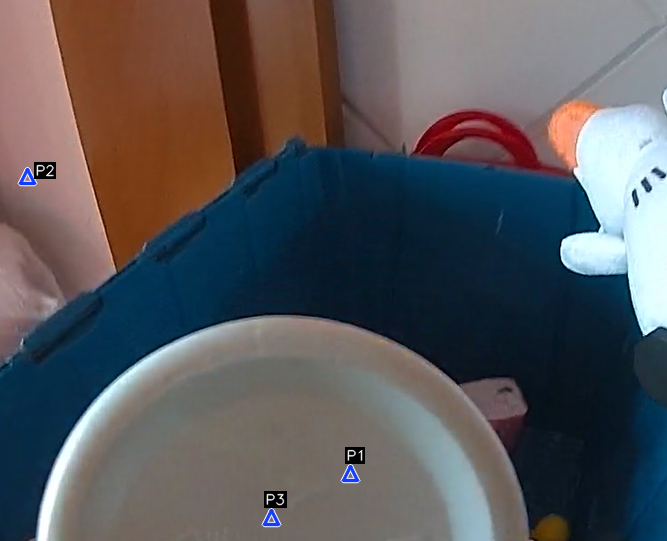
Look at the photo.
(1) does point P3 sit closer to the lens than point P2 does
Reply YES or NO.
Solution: YES.
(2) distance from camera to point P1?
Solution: 71 millimetres.
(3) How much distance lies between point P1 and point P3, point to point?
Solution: 12 millimetres.
